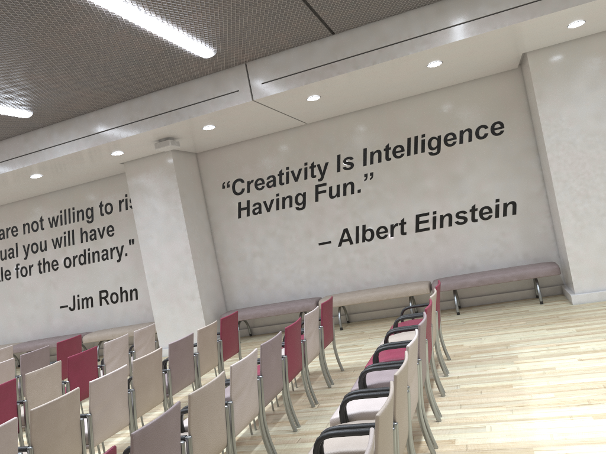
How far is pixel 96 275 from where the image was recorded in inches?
421

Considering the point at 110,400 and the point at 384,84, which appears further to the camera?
the point at 384,84

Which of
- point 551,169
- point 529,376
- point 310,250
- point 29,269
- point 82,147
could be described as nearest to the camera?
point 529,376

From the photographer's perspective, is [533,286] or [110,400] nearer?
[110,400]

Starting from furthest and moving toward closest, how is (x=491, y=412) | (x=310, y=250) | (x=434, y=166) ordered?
1. (x=310, y=250)
2. (x=434, y=166)
3. (x=491, y=412)

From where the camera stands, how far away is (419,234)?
862 cm

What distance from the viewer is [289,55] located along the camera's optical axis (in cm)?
666

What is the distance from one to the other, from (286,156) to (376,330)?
3.41 metres

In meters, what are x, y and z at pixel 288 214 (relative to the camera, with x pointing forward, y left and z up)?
(9.31, 0.26, 0.22)

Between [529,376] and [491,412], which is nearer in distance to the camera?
[491,412]

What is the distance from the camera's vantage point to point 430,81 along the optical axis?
25.4 feet

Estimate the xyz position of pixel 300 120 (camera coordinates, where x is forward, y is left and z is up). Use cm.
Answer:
(874, 4, 178)

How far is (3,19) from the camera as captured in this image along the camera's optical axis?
453 cm

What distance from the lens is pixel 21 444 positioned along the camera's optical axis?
485 centimetres

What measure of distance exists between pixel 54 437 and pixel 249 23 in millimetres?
4315

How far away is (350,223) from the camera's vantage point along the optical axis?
898 cm

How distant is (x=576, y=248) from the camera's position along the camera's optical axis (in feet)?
23.4

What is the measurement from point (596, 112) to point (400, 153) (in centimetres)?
286

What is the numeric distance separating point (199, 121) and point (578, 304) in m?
5.78

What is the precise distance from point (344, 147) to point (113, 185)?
15.6 ft

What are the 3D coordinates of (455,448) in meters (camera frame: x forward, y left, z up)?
(3.68, -1.07, -1.55)

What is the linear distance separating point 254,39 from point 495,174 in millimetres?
4362

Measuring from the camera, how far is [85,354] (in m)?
5.65
